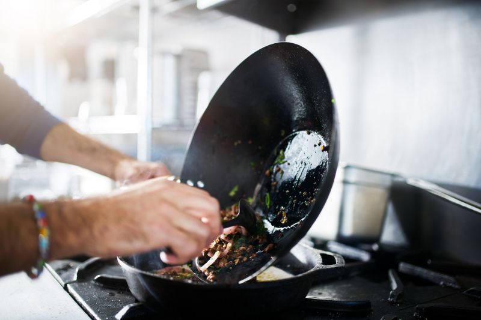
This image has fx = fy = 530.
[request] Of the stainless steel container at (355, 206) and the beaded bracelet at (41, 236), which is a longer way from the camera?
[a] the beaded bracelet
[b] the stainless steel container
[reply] [b]
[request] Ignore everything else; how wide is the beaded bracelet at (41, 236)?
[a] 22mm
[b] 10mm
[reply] [b]
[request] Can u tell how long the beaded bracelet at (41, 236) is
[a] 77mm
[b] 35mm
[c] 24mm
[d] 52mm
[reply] [a]
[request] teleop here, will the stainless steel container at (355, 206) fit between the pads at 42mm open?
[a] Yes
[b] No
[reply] [b]
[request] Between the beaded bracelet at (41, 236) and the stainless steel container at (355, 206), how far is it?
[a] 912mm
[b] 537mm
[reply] [b]
